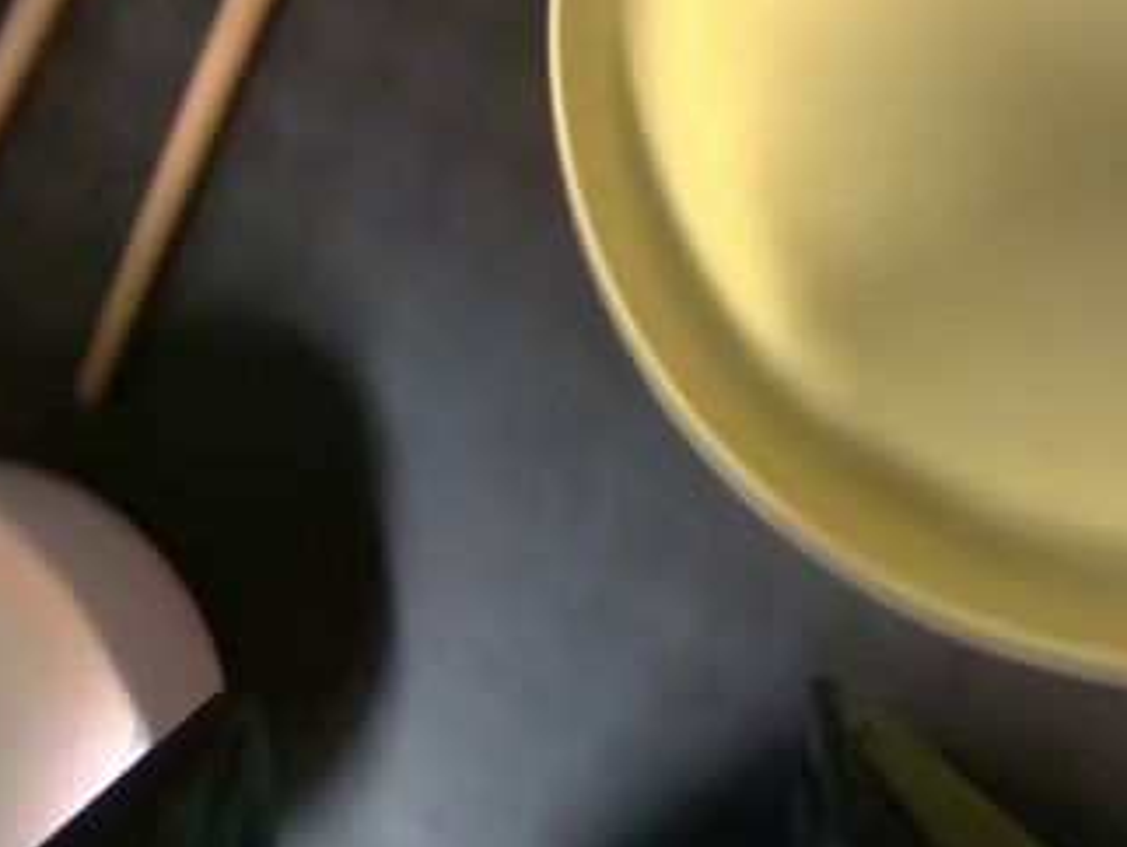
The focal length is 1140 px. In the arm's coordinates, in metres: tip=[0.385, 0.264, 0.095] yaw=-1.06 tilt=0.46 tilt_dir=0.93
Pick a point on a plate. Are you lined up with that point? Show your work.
Plate: pixel (1100, 54)
Going straight down, the gripper lands at: (629, 567)
Error right in the image ≈ 0.071 m
Error up in the image ≈ 0.081 m
Image right, in the arm's axes = (cos(yaw), sin(yaw)) = (cos(-1.06), sin(-1.06)) = (0.489, -0.872)
Image up, in the arm's axes = (-sin(yaw), cos(yaw)) = (0.872, 0.489)
Move = error right · image right + error up · image up = 0.071 · (0.489, -0.872) + 0.081 · (0.872, 0.489) = (0.105, -0.022) m
Target = tip + move = (0.385, 0.264) + (0.105, -0.022) = (0.490, 0.242) m
Length of the move = √(0.105² + (-0.022)²) = 0.107 m
Lined up (within 0.02 m)? 0.107 ≥ 0.02, so no
